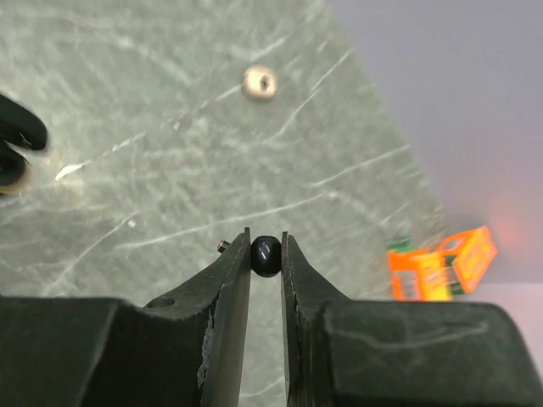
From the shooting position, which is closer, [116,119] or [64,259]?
[64,259]

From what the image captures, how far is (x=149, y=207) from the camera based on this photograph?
15.89 inches

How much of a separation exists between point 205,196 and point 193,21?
0.872ft

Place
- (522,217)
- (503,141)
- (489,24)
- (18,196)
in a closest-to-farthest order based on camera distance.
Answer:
(18,196)
(489,24)
(503,141)
(522,217)

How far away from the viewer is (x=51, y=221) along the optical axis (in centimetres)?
34.4

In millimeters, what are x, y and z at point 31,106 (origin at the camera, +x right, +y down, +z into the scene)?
(-265, -103, 355)

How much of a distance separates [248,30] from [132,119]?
0.857ft

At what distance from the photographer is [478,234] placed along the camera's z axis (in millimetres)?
706

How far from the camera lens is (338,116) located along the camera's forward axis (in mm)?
630

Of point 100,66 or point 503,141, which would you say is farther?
point 503,141

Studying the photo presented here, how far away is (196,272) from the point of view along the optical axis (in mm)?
420

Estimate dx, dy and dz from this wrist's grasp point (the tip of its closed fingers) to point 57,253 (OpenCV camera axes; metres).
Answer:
(-0.223, 0.035, 0.193)

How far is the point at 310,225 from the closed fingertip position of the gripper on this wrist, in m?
0.394

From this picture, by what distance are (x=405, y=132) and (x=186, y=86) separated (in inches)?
19.33

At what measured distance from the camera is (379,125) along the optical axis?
0.700 meters

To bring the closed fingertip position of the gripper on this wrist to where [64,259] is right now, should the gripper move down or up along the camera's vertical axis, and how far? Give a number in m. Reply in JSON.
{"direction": "down", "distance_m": 0.042}

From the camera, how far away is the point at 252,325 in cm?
44.8

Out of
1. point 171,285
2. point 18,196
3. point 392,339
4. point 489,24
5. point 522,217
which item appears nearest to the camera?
point 392,339

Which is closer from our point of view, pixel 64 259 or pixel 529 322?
pixel 64 259

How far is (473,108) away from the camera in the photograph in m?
0.616

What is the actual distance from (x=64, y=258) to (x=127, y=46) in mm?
275

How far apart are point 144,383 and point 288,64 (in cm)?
60.5

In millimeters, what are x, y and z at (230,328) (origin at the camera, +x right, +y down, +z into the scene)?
(-12, 32, 84)

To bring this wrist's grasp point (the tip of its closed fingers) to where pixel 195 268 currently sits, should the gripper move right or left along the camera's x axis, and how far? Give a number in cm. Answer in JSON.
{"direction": "left", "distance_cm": 9.8}

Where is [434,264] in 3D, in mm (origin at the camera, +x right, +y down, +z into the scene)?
(283, 114, 598)

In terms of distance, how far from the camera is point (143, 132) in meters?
0.418

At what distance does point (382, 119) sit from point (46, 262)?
2.091ft
